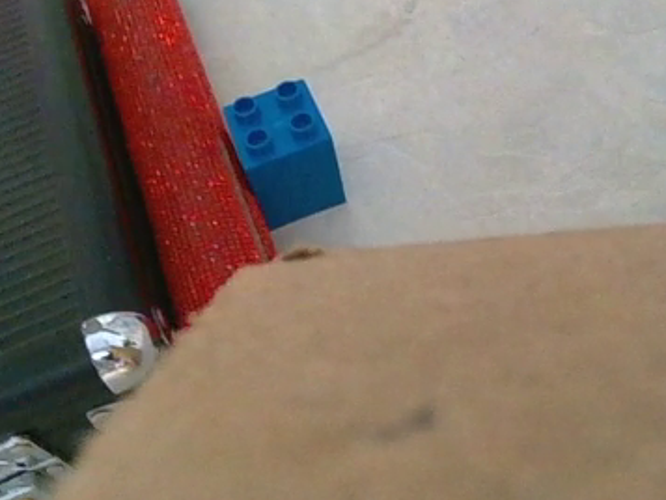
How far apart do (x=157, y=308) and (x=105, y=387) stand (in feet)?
0.101

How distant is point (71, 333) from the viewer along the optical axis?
0.612ft

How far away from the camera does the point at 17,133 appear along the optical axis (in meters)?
0.227

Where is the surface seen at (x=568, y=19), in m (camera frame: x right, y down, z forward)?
(0.102, -0.100, 0.311)

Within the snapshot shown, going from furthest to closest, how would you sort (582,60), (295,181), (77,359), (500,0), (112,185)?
(500,0) > (582,60) > (295,181) > (112,185) > (77,359)

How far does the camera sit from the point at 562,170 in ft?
0.887

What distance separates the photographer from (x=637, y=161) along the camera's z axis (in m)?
0.268

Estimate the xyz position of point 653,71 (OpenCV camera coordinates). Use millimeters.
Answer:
(129, -72, 289)

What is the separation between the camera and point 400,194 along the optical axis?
27.5cm

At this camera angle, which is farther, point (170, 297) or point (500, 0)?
point (500, 0)

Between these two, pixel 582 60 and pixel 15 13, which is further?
pixel 582 60

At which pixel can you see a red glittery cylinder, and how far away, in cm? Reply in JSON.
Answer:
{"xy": [168, 142], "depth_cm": 25.2}

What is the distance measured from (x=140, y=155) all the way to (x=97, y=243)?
0.058 metres

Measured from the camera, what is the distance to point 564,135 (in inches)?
10.99

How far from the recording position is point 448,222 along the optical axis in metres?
0.266

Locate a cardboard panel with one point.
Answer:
(543, 461)

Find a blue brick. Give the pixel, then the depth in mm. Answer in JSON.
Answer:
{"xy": [284, 150], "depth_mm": 246}

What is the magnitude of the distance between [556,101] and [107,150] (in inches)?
6.78

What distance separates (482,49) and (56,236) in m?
0.194

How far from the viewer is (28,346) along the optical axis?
0.187m
